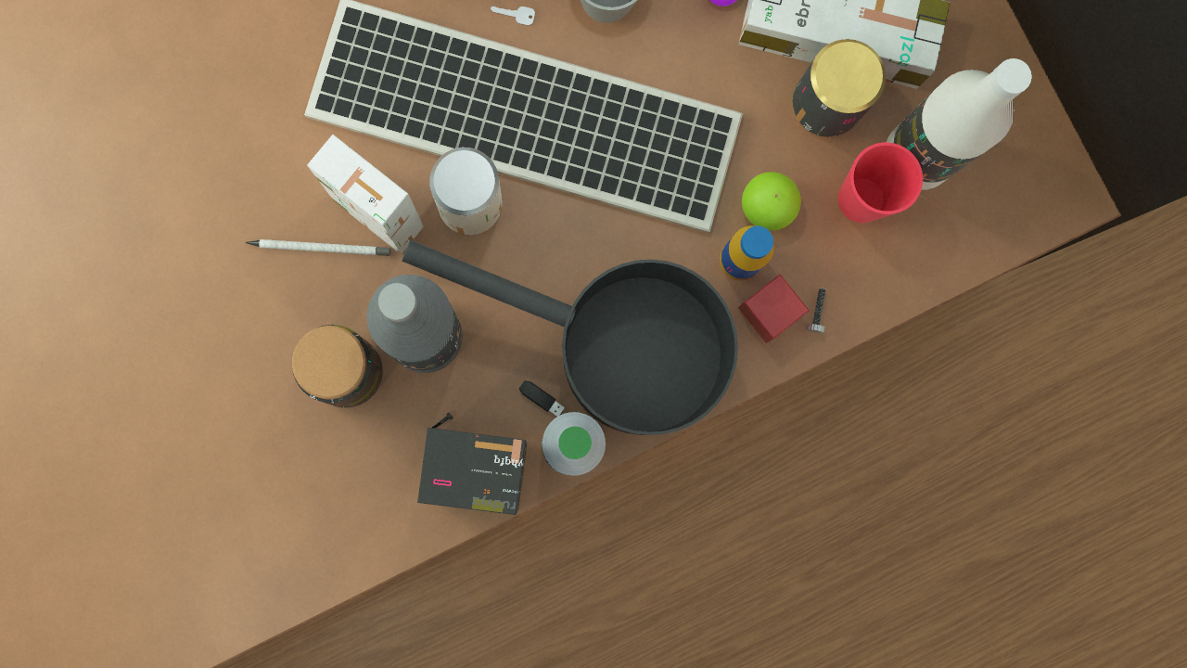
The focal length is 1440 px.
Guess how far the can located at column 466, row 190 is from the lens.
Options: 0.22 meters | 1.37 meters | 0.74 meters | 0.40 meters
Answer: 1.37 meters
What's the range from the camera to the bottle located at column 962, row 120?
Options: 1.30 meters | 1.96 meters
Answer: 1.30 meters
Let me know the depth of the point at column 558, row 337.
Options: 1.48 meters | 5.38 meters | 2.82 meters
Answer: 1.48 meters
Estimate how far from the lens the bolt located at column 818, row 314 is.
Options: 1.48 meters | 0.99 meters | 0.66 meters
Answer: 1.48 meters
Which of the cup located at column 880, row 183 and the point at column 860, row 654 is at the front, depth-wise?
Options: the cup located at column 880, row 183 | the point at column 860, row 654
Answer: the cup located at column 880, row 183
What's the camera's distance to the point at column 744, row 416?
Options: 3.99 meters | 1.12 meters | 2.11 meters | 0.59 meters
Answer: 2.11 meters
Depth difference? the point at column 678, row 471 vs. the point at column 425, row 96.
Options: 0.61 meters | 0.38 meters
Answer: 0.61 meters
